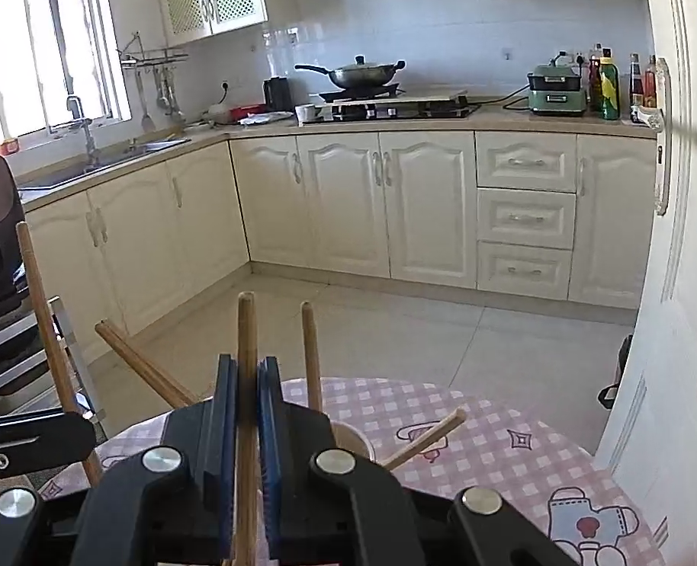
Calculate the distance from the surface at (218, 279) to the surface at (554, 28). Tell me briefly. Answer: Around 2.03 m, point to point.
Distance of the surface at (595, 310) from the lens? Tell me briefly. Answer: Around 1.74 m.
Say the depth of the surface at (218, 279). Tell me briefly. Answer: Looks like 2.27 m.
Which sits closer to the camera, the surface at (163, 99) or the surface at (101, 132), in this frame? Tell me briefly. Answer: Should be the surface at (101, 132).
What depth would a depth sensor at the camera report for the surface at (286, 199)? Tell me briefly. Answer: About 2.20 m.
